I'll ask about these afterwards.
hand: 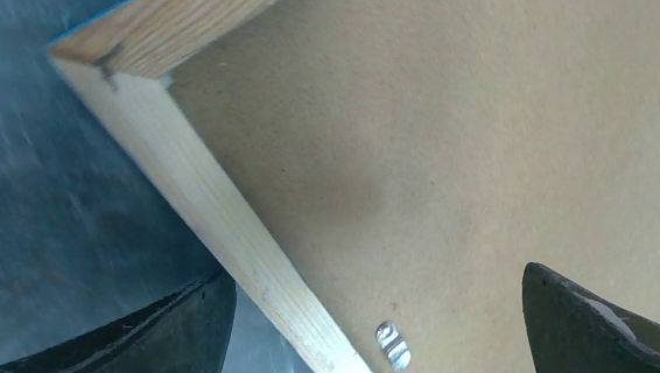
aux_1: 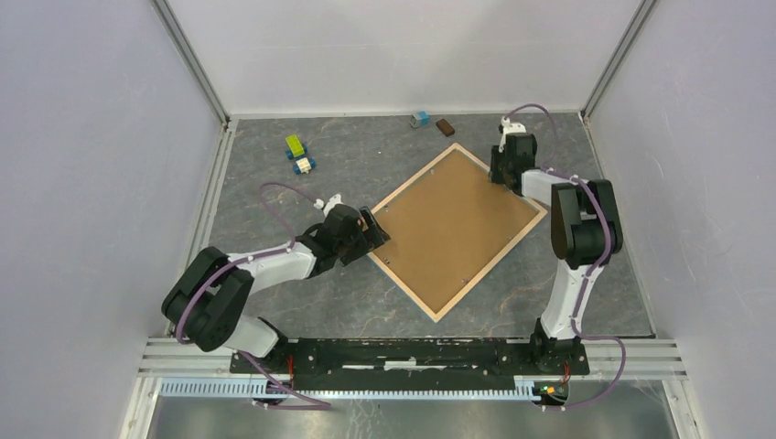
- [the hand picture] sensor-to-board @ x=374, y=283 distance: 0.18m
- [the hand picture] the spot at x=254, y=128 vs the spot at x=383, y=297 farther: The spot at x=383, y=297
